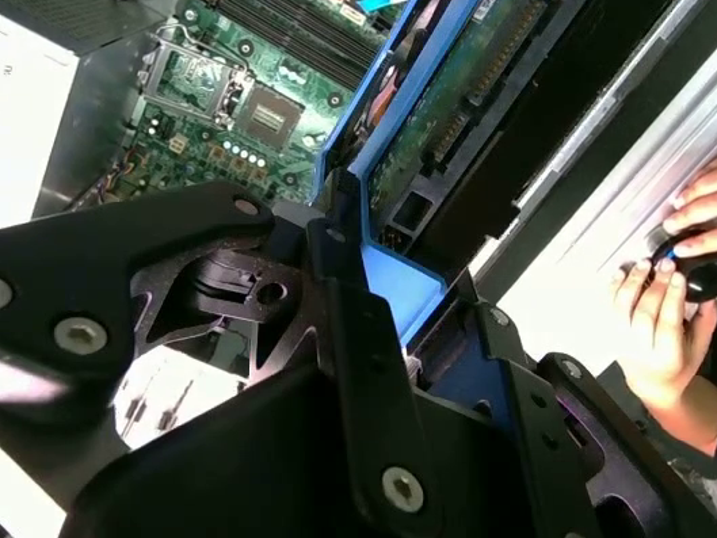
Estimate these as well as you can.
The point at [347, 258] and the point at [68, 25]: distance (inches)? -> 10.2 inches
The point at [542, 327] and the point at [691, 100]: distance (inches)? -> 9.5 inches
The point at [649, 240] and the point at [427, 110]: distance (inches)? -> 17.1 inches
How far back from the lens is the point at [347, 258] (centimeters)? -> 11.1 centimeters
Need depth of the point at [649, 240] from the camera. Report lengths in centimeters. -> 49.2 centimeters
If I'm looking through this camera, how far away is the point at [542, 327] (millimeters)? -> 545 millimeters
